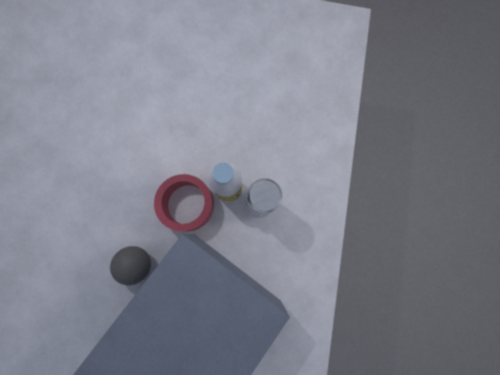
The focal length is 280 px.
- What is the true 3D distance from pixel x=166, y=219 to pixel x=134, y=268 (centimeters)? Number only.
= 9.4
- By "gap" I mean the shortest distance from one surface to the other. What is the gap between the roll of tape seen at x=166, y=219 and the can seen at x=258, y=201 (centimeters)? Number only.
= 6.2
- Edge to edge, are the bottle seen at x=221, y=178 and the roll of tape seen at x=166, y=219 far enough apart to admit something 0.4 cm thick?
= yes
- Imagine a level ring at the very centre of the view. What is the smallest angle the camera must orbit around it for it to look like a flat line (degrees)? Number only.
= 81
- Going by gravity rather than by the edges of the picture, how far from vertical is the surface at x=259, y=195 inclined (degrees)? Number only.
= 90
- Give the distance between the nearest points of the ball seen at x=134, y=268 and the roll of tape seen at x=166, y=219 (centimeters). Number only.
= 5.7
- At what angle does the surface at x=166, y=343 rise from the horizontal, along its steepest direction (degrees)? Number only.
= 0
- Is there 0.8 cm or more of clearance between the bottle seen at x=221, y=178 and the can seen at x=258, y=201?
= yes
